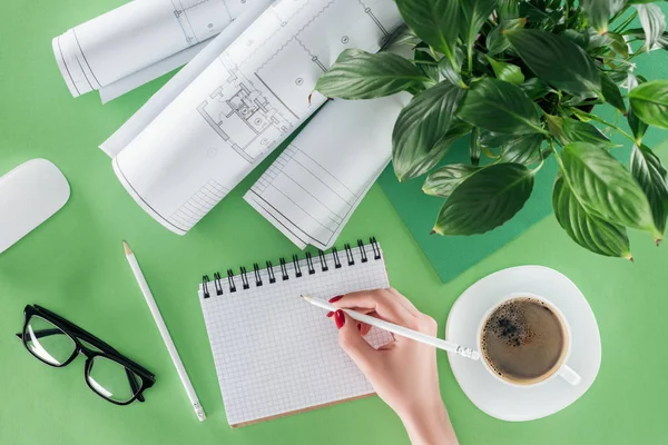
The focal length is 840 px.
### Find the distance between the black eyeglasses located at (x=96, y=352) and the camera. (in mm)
815 millimetres

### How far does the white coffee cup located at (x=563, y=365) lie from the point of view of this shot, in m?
0.767 metres

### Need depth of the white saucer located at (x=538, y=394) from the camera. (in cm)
79.6 centimetres

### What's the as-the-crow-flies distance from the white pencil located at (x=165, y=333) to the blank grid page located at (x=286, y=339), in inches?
4.6 inches

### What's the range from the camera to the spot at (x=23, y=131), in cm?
80.4 centimetres

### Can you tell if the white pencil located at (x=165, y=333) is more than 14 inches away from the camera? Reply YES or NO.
YES

